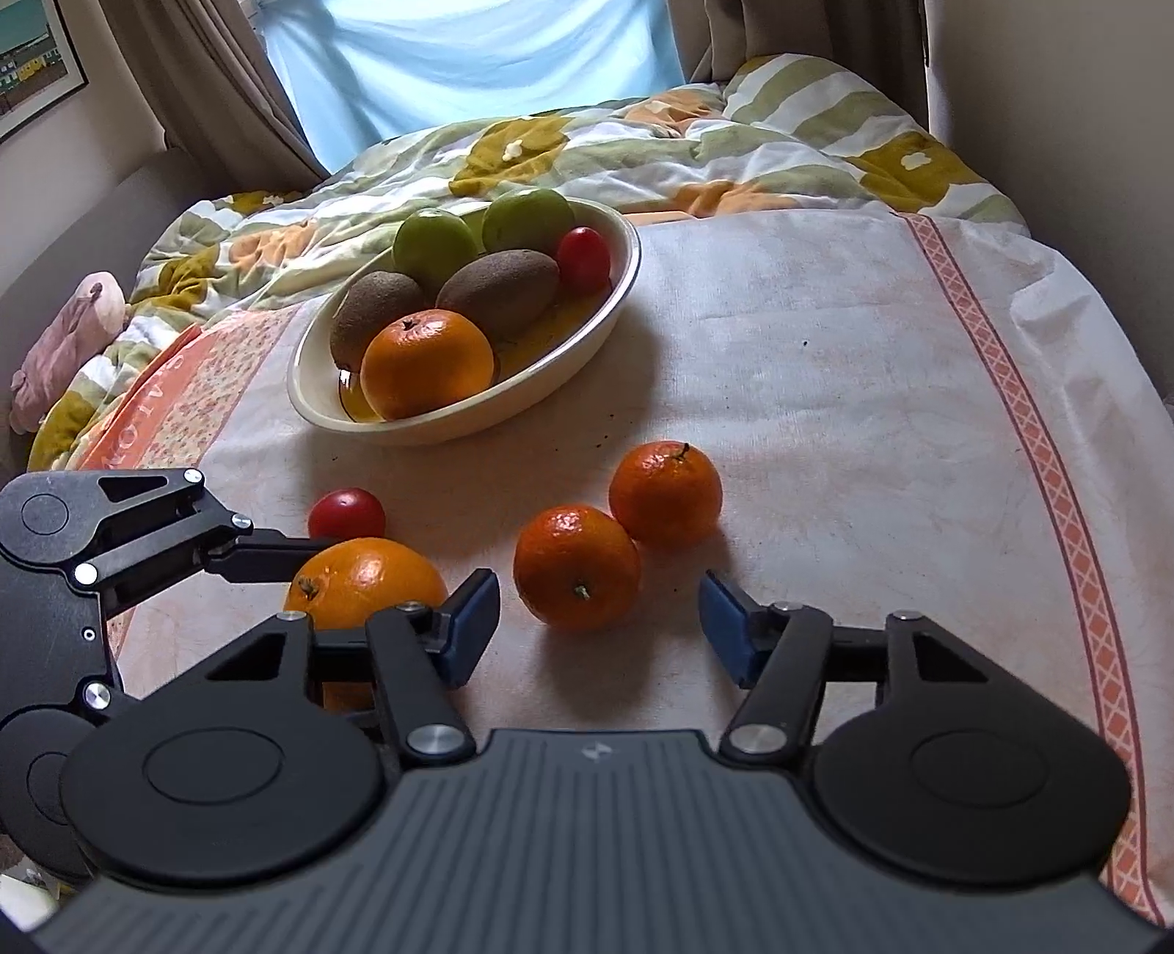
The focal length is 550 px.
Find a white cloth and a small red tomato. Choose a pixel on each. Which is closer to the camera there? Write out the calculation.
White cloth: pixel (808, 349), depth ≈ 23.1 cm
Small red tomato: pixel (585, 260), depth ≈ 26.6 cm
Compare the depths: 23.1 < 26.6
Closer: white cloth
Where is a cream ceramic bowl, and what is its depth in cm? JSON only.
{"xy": [312, 379], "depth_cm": 27.0}
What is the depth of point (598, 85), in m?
1.251
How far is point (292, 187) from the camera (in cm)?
138.0
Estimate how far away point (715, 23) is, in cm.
87.2
